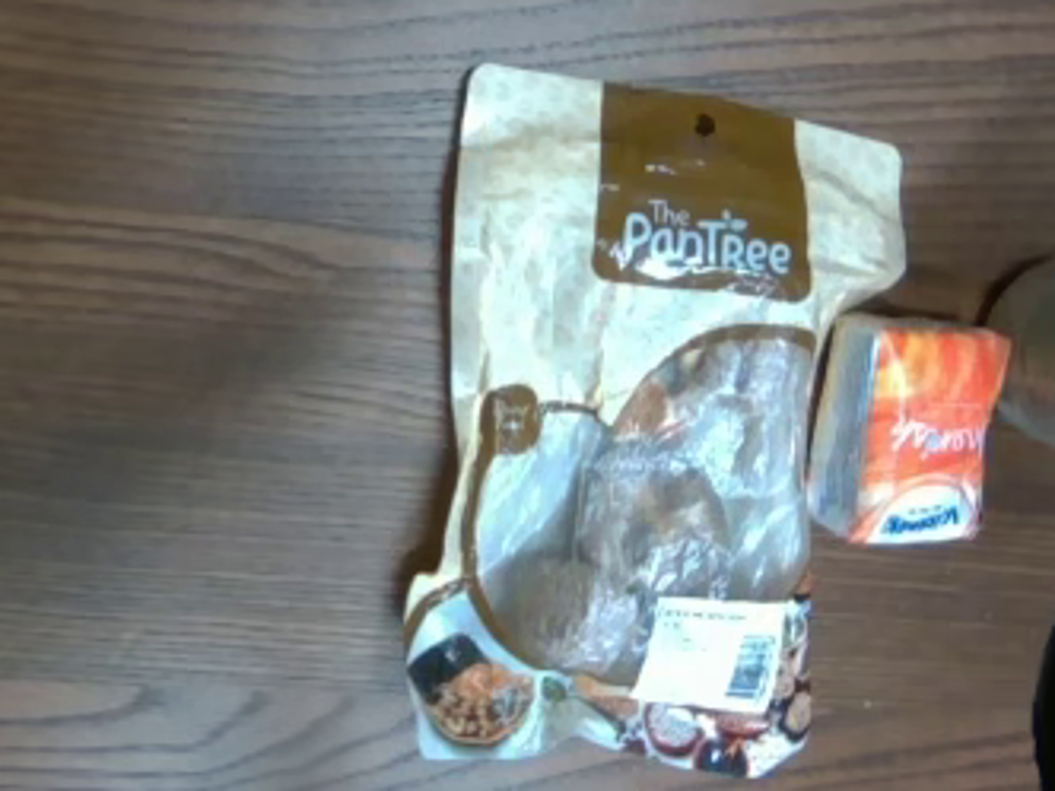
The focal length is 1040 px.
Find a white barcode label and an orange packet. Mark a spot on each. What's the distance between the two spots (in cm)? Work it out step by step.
White barcode label: at (713, 652), depth ≈ 33.6 cm
Orange packet: at (916, 373), depth ≈ 33.3 cm
Gap in the image plane ≈ 11.2 cm
Depth gap = 33.6 - 33.3 = 0.3 cm
Distance = sqrt(gap in the image plane^2 + depth gap^2) = sqrt(11.2^2 + 0.3^2) = 11.2 cm
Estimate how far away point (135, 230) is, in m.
0.328
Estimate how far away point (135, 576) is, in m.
0.343
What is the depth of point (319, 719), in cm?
35.8
